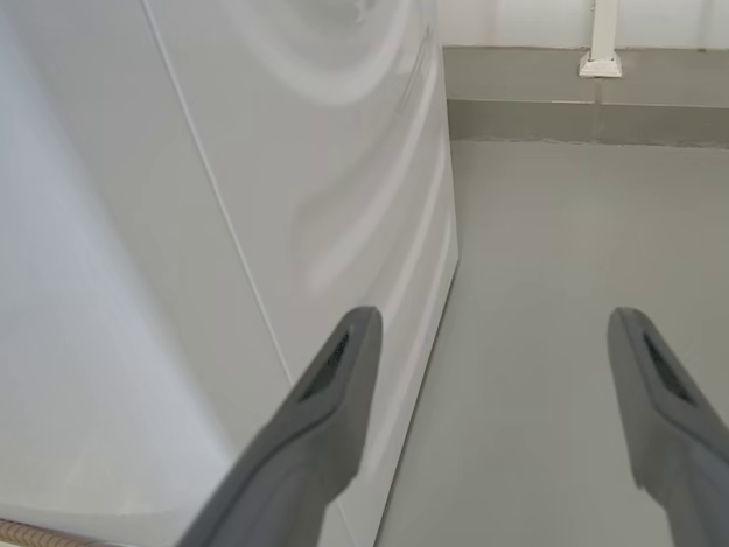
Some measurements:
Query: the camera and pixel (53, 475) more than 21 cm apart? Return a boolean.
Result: True
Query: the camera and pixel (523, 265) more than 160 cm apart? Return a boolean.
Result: False
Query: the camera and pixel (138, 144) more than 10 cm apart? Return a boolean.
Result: True
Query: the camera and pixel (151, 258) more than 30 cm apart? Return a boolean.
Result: False
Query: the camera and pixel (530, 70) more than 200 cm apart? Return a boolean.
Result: False
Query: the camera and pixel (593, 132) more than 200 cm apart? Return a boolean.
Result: False
